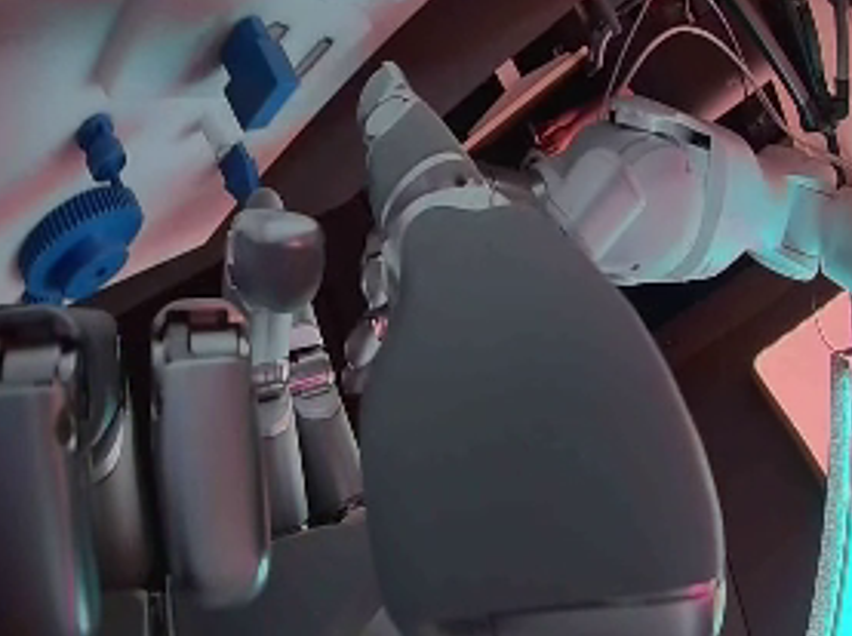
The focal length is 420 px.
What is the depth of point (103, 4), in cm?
8.5
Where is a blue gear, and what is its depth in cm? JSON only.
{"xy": [78, 247], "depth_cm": 15.1}
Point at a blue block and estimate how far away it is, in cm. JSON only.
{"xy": [262, 78], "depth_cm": 12.2}
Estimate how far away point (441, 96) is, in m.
0.502
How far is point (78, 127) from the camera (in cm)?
11.5
